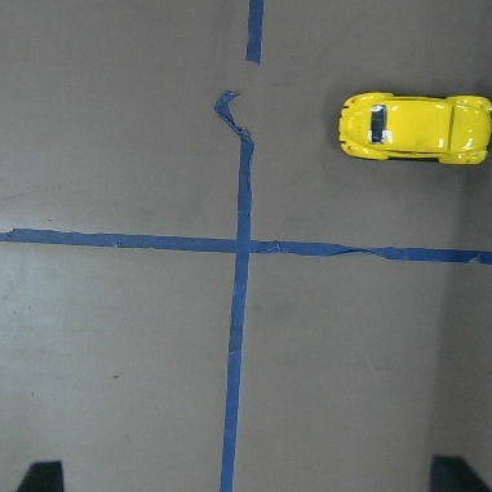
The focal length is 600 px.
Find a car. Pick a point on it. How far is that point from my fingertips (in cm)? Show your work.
Where the fingertips would meet: pixel (244, 476), depth ≈ 16.0 cm
Car: pixel (384, 125), depth ≈ 41.8 cm
Forward = object depth - fingertip depth = 41.8 - 16.0 = 25.8 cm
Right of the fingertips ≈ 11.5 cm
Down from the fingertips ≈ -14.8 cm
Total distance = sqrt(forward^2 + right^2 + down^2) = sqrt(25.8^2 + 11.5^2 + (-14.8)^2) = 31.9 cm
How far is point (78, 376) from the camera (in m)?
0.474
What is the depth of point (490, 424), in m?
0.478
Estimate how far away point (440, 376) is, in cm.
47.1
